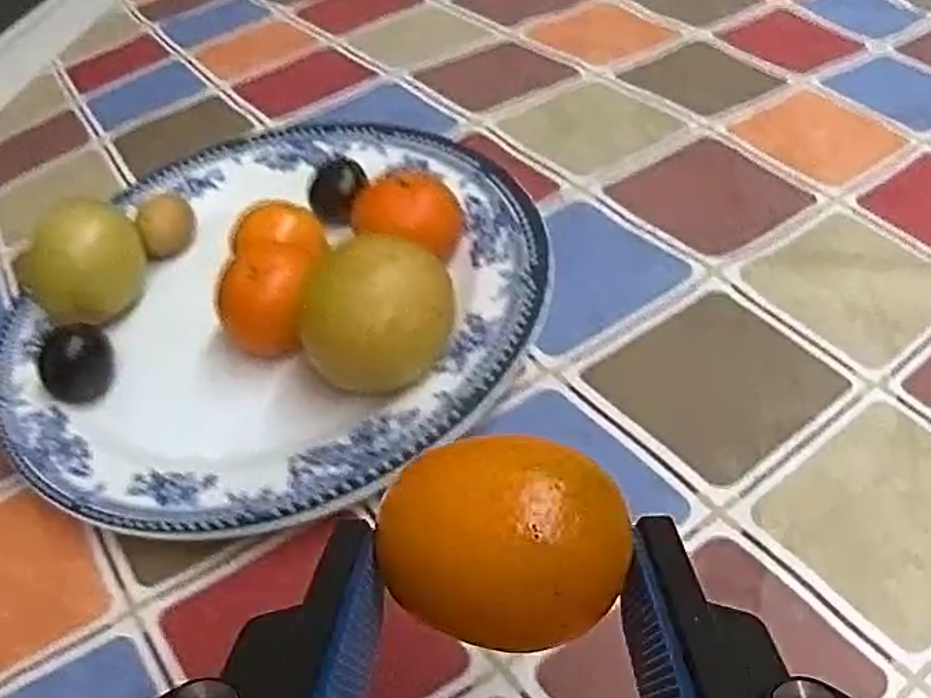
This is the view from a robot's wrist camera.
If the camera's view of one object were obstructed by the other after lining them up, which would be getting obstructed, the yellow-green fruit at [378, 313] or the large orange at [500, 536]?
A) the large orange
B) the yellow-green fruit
B) the yellow-green fruit
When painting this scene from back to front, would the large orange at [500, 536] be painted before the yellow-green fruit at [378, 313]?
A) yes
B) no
B) no
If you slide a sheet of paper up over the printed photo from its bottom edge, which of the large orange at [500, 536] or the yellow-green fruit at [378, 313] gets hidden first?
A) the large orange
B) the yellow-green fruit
A) the large orange
